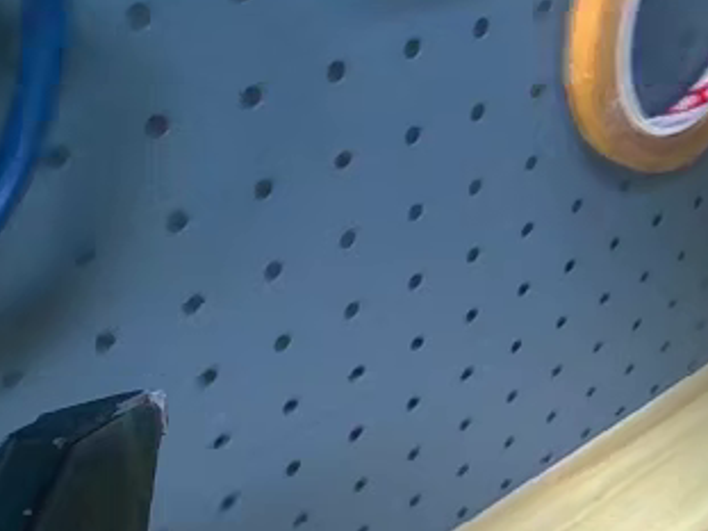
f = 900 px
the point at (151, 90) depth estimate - 0.210 m
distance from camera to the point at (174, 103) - 0.214 m
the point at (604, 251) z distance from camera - 0.350 m
